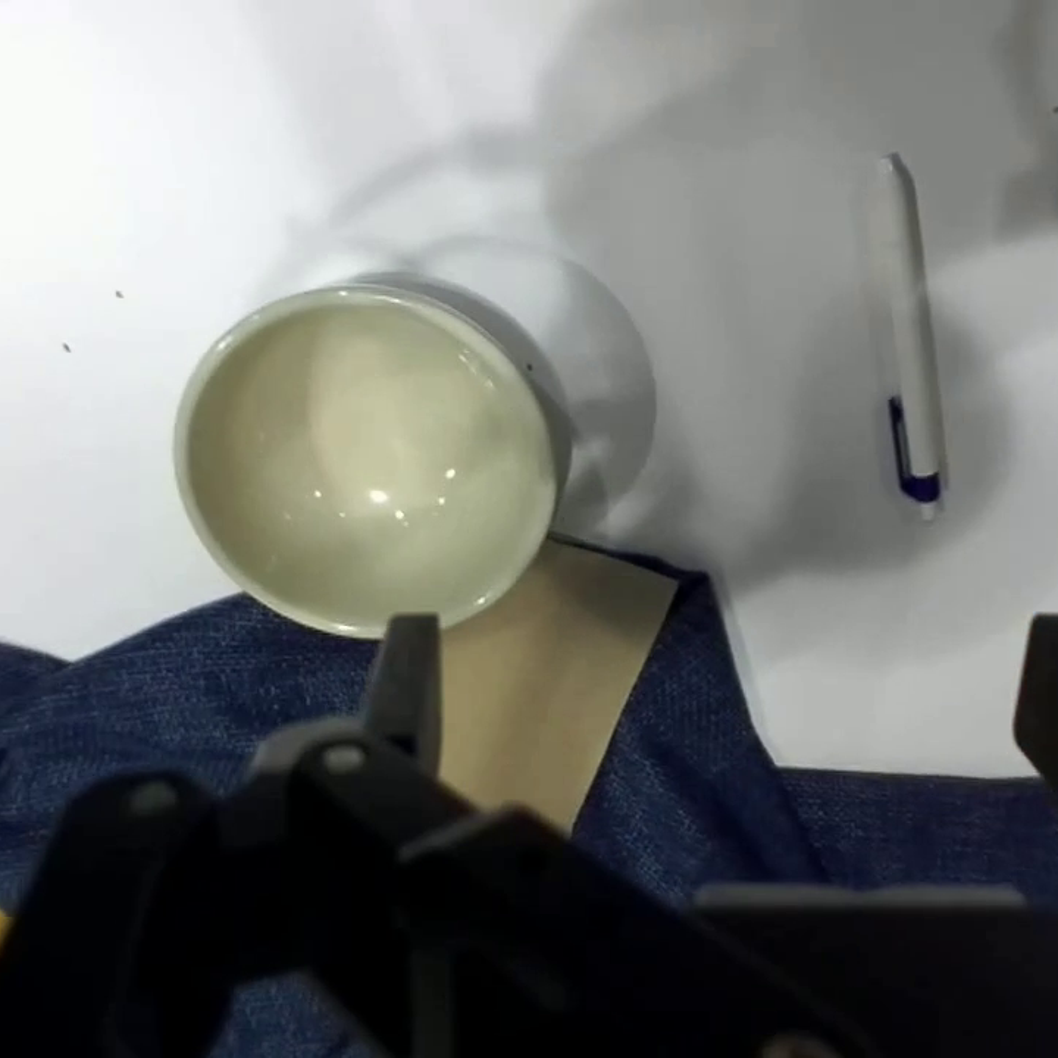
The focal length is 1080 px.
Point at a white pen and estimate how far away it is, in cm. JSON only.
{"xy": [910, 338], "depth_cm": 39.6}
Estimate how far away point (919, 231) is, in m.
0.382
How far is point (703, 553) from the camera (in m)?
0.448
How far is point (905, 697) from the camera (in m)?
0.480
